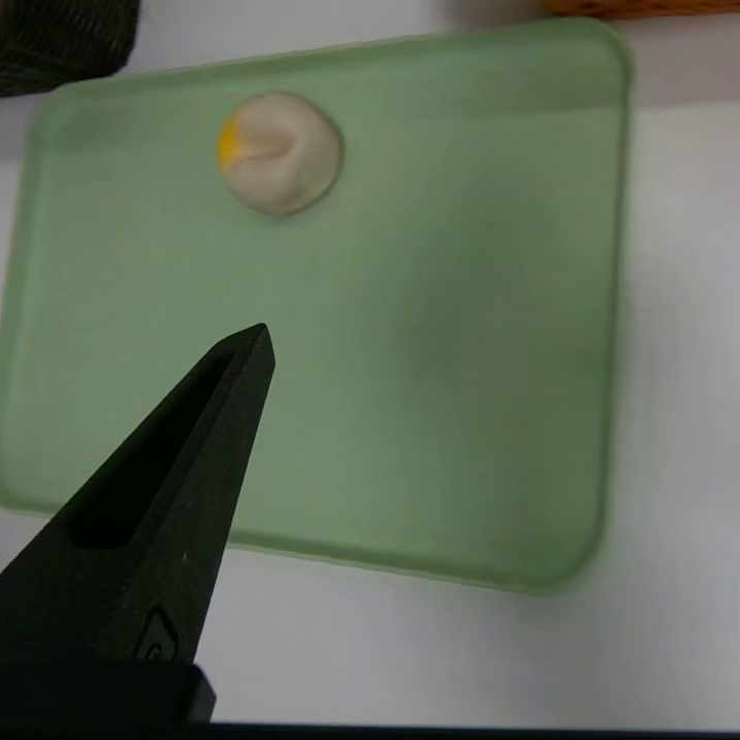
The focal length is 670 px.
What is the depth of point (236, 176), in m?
0.342
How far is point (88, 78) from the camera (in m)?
0.417
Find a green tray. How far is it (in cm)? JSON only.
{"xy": [427, 289], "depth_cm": 33.4}
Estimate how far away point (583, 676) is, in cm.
28.9
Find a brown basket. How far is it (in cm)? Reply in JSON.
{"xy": [15, 47], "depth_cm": 35.0}
